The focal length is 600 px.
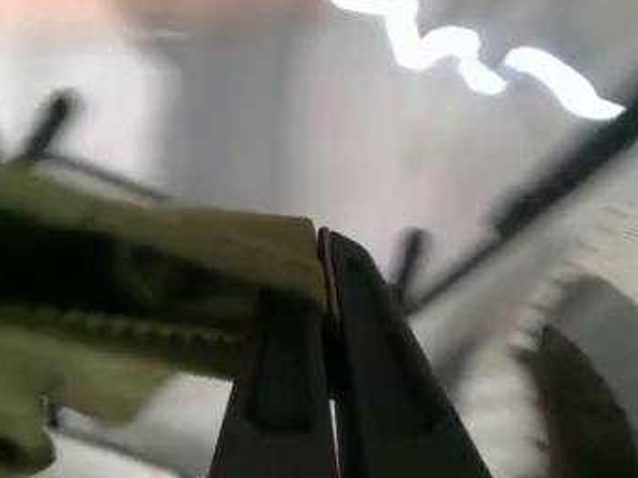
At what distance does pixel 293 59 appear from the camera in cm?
126.6

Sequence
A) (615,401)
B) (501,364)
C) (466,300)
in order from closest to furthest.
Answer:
(501,364) → (615,401) → (466,300)

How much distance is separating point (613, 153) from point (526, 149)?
2.794ft

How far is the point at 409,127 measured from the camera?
4.142ft

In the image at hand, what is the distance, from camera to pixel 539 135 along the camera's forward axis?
1319 millimetres

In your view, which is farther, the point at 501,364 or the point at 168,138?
the point at 168,138

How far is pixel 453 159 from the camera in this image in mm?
1257

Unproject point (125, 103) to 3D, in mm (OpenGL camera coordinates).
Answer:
(-383, 269, -1160)

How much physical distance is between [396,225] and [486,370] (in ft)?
1.755

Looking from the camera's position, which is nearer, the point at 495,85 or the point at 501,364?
the point at 501,364

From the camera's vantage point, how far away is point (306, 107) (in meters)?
1.232

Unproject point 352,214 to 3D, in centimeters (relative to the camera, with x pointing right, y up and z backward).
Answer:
(6.2, 4.8, -116.7)

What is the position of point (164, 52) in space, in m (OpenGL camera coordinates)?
(-0.319, 0.385, -1.215)

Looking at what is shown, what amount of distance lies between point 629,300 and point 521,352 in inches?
12.23

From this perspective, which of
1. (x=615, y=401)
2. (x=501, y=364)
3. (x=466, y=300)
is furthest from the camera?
(x=466, y=300)

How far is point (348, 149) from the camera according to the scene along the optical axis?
1217mm

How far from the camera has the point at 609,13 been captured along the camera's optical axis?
118.0cm

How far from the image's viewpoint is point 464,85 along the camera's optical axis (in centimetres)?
132.3

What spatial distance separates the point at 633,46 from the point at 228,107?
80.4 cm

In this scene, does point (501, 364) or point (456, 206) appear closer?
point (501, 364)

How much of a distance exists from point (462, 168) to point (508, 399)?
71.6cm

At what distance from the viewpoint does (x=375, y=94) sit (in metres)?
1.275

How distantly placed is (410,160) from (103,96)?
2.066ft
